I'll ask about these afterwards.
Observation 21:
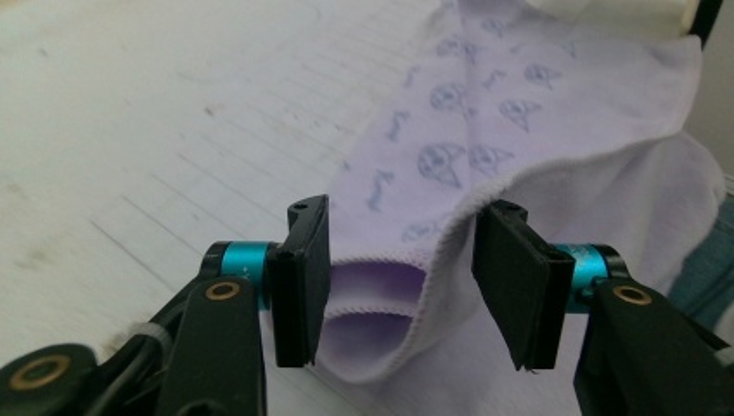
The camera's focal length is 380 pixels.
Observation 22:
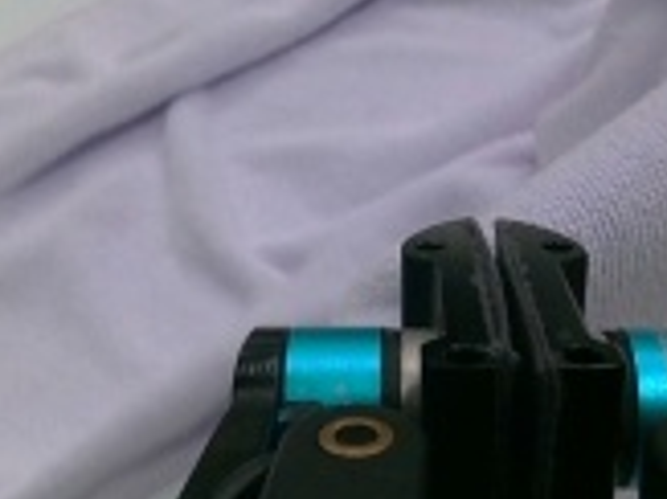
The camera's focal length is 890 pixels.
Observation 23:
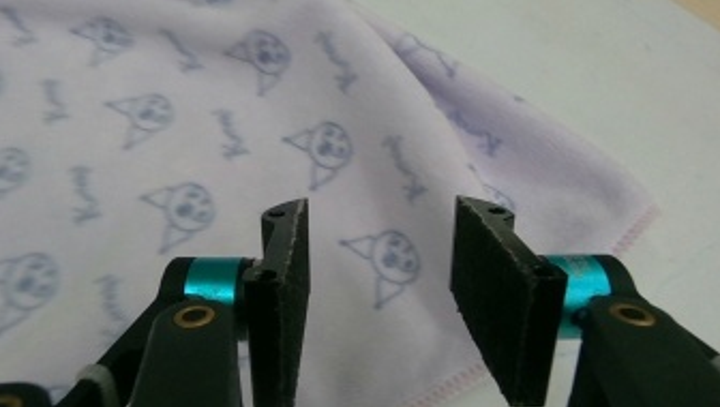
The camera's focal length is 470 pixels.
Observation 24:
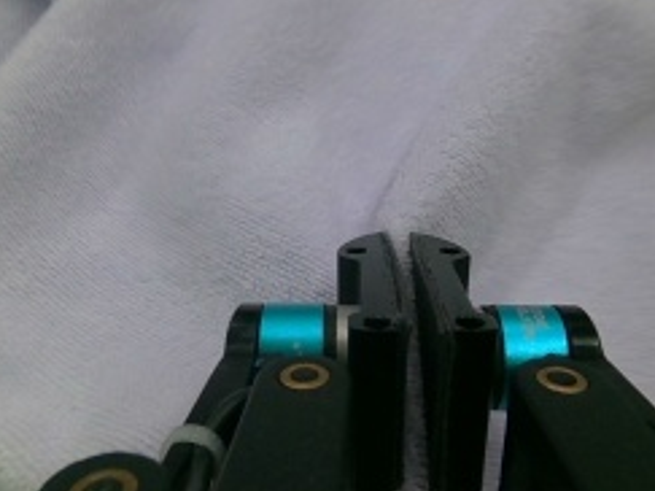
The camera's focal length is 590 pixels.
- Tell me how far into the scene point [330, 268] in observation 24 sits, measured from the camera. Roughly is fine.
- about 0.12 m
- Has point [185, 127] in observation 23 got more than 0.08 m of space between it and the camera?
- yes
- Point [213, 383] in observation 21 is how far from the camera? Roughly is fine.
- about 0.05 m
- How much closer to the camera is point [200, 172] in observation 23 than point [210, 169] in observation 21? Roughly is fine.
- 0.04 m
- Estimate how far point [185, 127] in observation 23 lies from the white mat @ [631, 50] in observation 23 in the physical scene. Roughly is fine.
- about 0.22 m
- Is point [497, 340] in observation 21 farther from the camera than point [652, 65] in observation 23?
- no
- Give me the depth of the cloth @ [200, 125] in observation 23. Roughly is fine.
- about 0.20 m
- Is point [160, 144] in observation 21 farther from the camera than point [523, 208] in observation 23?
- yes
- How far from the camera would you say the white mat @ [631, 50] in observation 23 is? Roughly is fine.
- about 0.24 m
